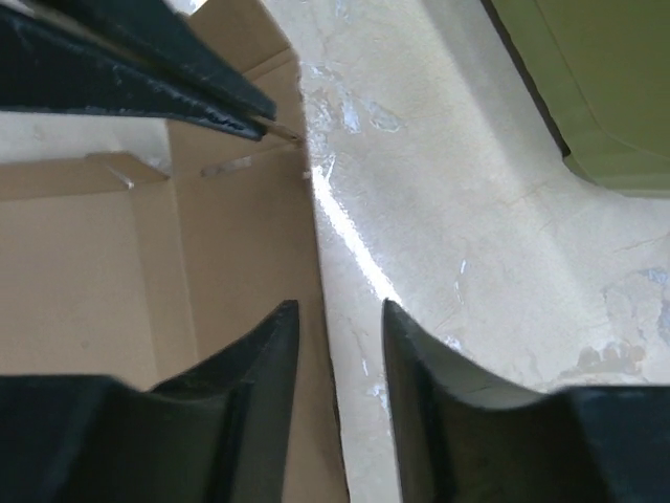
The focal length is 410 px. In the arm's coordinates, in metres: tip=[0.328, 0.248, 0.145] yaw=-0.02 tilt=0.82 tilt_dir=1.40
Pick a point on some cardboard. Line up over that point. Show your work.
Cardboard: pixel (136, 269)
Where the gripper would land: (310, 271)
Error right in the image ≈ -0.110 m
Error up in the image ≈ 0.003 m
Image right, in the arm's axes = (cos(yaw), sin(yaw)) = (cos(-0.02), sin(-0.02)) = (1.000, -0.020)
Image up, in the arm's axes = (-sin(yaw), cos(yaw)) = (0.020, 1.000)
Move = error right × image right + error up × image up = -0.110 × (1.000, -0.020) + 0.003 × (0.020, 1.000) = (-0.110, 0.005) m
Goal = tip + move = (0.328, 0.248) + (-0.110, 0.005) = (0.218, 0.253) m
Length of the move = √((-0.110)² + 0.005²) = 0.110 m
Lined up before moving (within 0.02 m)? 0.110 ≥ 0.02, so no
